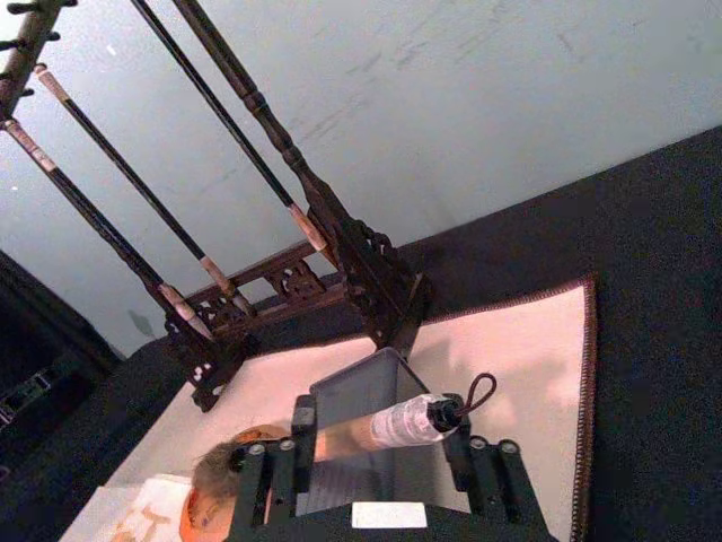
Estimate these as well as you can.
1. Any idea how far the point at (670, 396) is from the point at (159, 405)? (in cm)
Roughly 57.2 centimeters.
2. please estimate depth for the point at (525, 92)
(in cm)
That's 37.1 centimeters.
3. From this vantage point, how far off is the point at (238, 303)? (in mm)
I'd estimate 410 millimeters.
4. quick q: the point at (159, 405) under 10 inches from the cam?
No.
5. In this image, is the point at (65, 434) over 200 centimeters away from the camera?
No.
